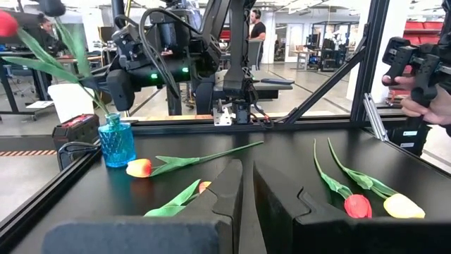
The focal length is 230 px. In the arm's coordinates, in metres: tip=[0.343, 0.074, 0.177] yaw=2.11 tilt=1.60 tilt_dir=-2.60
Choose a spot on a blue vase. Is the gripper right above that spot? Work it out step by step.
Blue vase: at (117, 143)
Where the gripper would land: below the picture
Error right in the picture ≈ -0.238 m
Error up in the picture ≈ 0.330 m
Picture right, in the arm's axes = (cos(yaw), sin(yaw)) = (cos(2.11), sin(2.11)) = (-0.513, 0.858)
Picture up, in the arm's axes = (-sin(yaw), cos(yaw)) = (-0.858, -0.513)
Move = error right × picture right + error up × picture up = -0.238 × (-0.513, 0.858) + 0.330 × (-0.858, -0.513) = (-0.161, -0.373) m
Target = tip + move = (0.343, 0.074) + (-0.161, -0.373) = (0.182, -0.299) m
Length of the move = √((-0.161)² + (-0.373)²) = 0.406 m
Lined up (within 0.02 m)? 0.406 ≥ 0.02, so no
